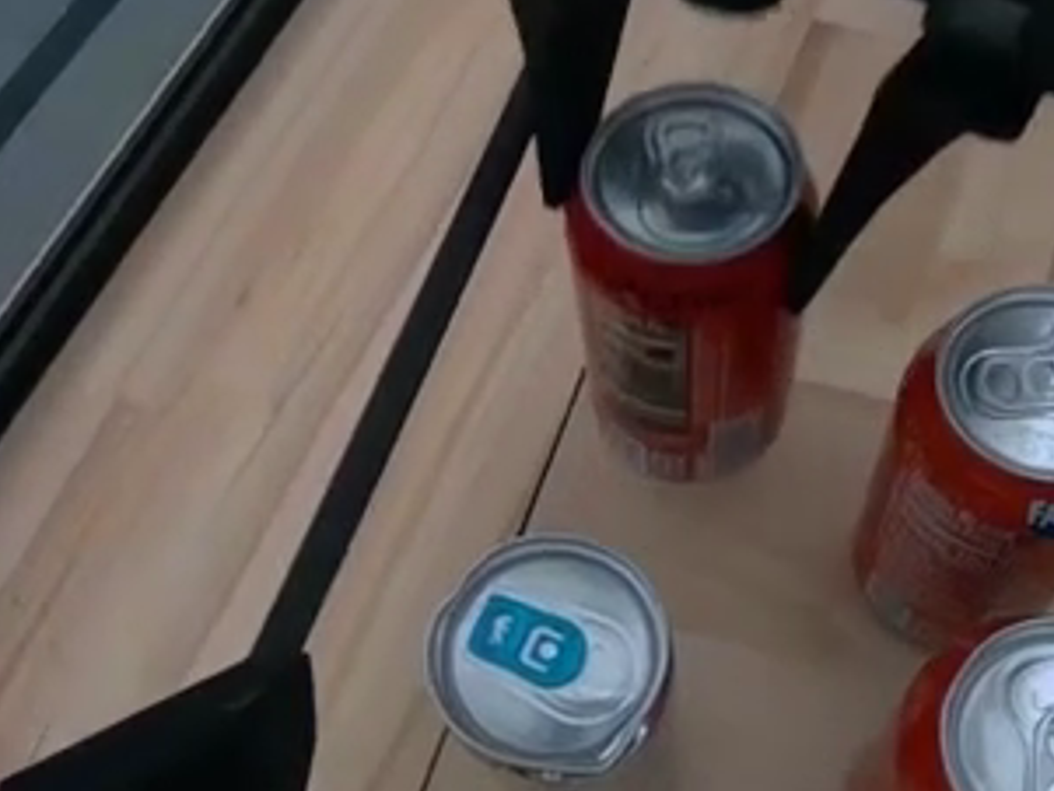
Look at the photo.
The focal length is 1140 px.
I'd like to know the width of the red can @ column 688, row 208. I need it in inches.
2.0 inches
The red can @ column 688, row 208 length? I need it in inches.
4.5 inches
